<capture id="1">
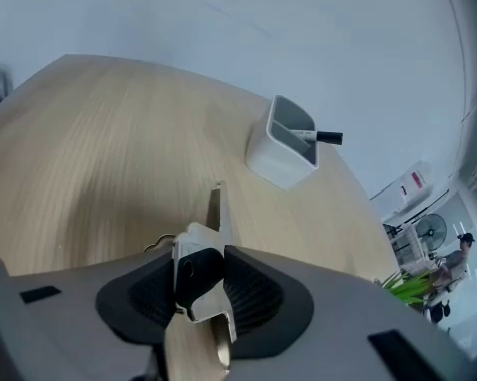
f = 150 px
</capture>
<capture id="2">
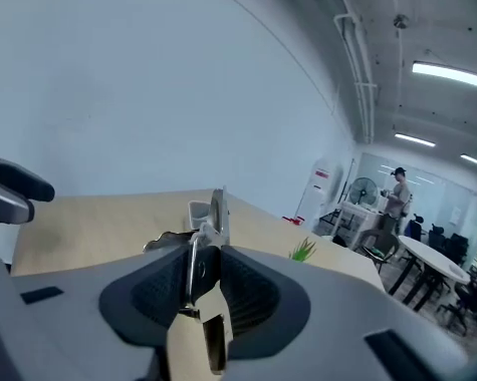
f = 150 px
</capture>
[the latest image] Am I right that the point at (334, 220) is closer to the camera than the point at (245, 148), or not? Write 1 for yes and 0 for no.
0
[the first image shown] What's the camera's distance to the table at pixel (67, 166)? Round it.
0.09m
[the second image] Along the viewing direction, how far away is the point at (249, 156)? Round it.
1.25m
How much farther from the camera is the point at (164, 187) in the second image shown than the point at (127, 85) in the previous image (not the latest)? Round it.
0.64m
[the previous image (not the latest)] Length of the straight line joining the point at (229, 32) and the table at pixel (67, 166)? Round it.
0.64m
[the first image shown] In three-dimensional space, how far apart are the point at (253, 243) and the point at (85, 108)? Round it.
0.29m
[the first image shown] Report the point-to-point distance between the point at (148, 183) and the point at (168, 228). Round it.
0.05m
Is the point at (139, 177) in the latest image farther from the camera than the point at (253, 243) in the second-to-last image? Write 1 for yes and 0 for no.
1
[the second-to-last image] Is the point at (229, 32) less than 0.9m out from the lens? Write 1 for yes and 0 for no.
1
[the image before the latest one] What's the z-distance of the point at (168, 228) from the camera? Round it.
0.13m
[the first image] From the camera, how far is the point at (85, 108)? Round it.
0.13m
